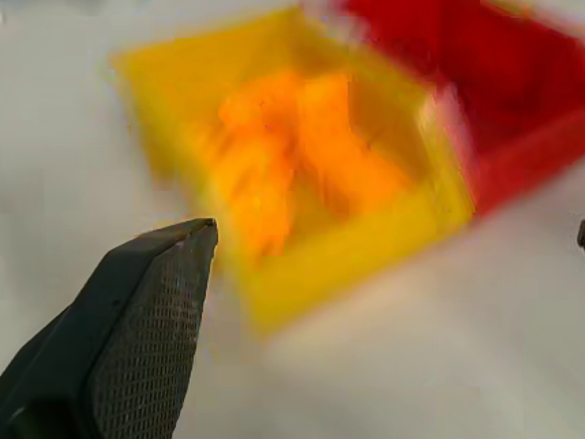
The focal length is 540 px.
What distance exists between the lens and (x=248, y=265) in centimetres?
21.6

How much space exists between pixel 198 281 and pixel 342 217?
0.189 meters

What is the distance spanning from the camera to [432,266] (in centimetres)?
26.7

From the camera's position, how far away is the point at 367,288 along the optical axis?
0.859ft

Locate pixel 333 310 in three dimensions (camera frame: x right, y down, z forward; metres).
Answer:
(0.019, 0.042, 0.254)

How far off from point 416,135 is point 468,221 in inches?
1.93

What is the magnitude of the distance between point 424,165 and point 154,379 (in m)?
0.194

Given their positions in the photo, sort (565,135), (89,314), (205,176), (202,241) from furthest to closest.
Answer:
(565,135) → (205,176) → (202,241) → (89,314)

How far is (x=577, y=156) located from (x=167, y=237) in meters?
0.262

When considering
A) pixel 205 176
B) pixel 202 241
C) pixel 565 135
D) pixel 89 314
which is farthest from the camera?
pixel 565 135

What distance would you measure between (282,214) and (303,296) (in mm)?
77

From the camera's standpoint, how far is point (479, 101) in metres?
0.355

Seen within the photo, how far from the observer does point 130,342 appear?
0.068m

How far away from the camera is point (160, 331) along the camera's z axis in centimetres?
7.7

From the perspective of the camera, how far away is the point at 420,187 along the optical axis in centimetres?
24.4

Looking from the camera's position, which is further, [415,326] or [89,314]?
[415,326]

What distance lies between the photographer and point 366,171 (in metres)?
0.273

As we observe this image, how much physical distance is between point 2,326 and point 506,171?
0.850 ft

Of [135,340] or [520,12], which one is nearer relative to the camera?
[135,340]

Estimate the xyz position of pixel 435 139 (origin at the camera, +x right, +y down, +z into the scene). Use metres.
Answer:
(0.066, -0.037, 0.242)

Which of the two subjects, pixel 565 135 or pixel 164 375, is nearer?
pixel 164 375

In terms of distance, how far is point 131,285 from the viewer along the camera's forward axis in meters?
0.072

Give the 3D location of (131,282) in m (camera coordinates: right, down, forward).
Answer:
(-0.021, 0.008, 0.073)
